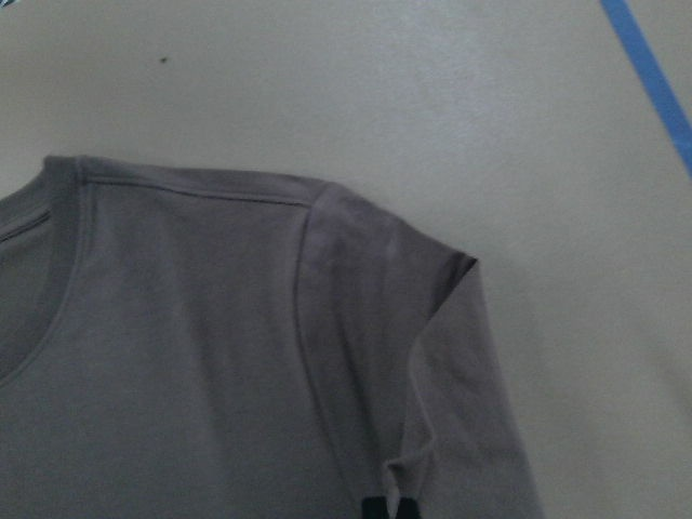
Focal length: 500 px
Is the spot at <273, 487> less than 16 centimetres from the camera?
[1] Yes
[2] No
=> 2
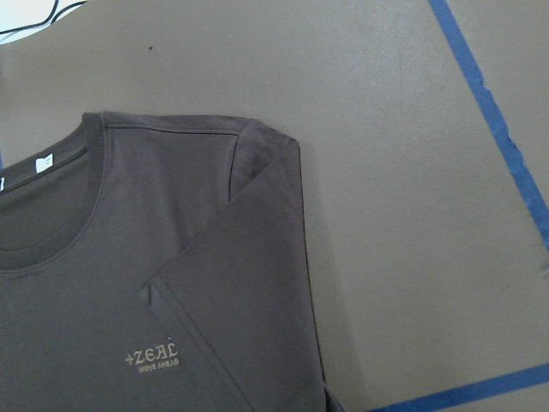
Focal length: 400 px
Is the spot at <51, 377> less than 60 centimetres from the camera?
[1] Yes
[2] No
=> 1
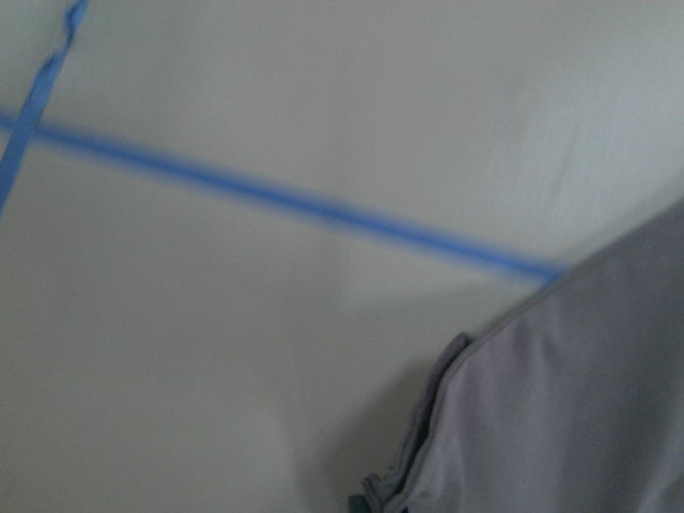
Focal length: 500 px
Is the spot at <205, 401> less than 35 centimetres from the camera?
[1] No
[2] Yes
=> 2
